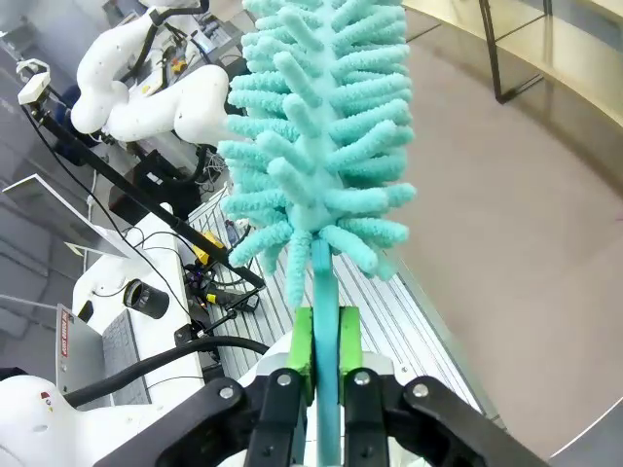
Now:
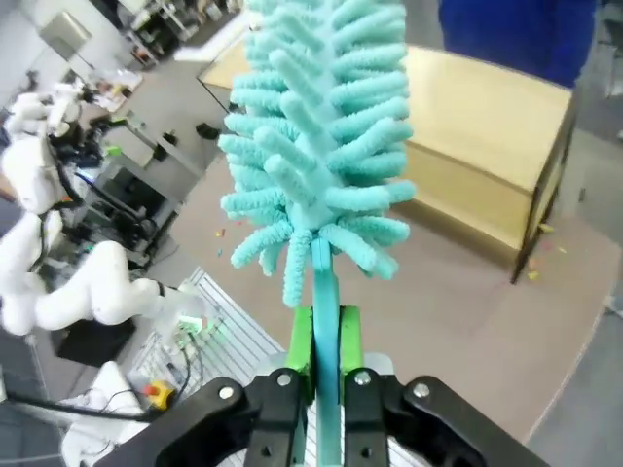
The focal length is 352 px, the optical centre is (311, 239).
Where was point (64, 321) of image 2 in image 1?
[138, 131]
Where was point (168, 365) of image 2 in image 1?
[226, 222]
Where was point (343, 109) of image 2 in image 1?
moved
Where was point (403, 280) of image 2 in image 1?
[523, 182]
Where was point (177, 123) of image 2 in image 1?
hidden
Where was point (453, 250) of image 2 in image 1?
[581, 171]
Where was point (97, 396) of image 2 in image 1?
[135, 234]
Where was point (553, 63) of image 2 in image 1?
out of view
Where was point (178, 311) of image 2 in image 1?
hidden
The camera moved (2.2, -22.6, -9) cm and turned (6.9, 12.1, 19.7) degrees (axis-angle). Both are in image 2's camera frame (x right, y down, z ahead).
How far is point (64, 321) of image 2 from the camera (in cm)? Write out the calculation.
Match in image 1: (138, 131)
Lens distortion: too large to triangulate
Estimated depth ≈ 82.2 cm
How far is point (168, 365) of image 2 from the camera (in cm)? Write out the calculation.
Match in image 1: (226, 222)
Lens distortion: too large to triangulate
Estimated depth ≈ 108.0 cm
